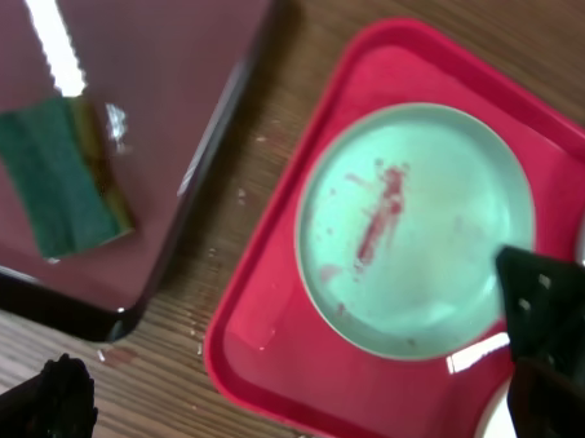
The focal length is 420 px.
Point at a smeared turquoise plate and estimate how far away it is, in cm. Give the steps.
Location: (417, 200)
Endpoints: (358, 345), (466, 113)
Apparent size = sqrt((466 - 358)^2 + (345 - 113)^2) = 256 px
Actual size ≈ 18.8 cm
Distance = focal length * actual size / apparent size = 420 * 18.8 / 256 = 30.8 cm
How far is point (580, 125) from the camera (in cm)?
34.3
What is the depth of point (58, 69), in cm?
26.8
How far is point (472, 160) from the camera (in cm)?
32.3
